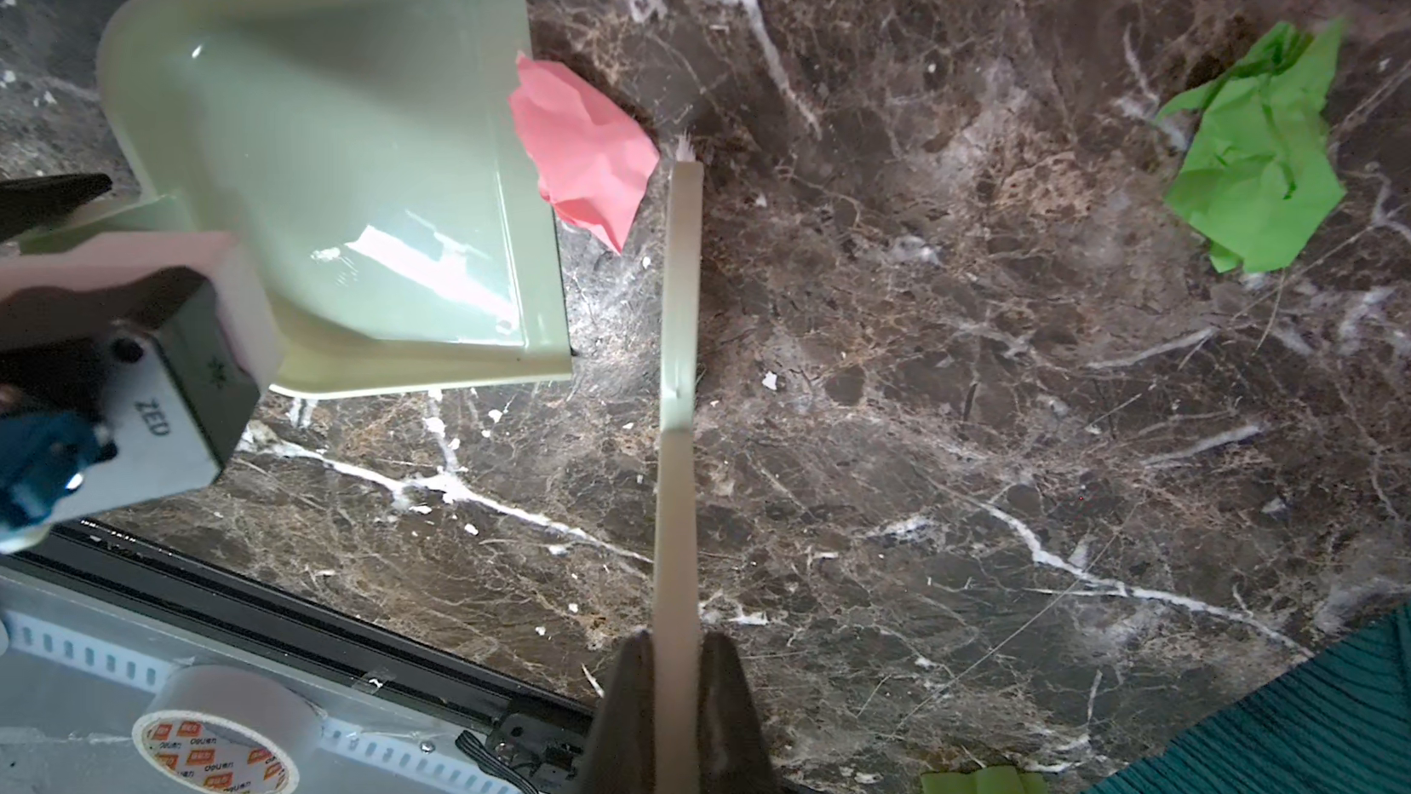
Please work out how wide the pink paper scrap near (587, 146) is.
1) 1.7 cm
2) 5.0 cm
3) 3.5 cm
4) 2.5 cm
2)
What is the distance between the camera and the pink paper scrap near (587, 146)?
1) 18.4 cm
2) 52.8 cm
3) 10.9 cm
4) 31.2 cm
1)
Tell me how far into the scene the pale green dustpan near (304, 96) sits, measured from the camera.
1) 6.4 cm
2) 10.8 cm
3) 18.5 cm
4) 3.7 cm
3)
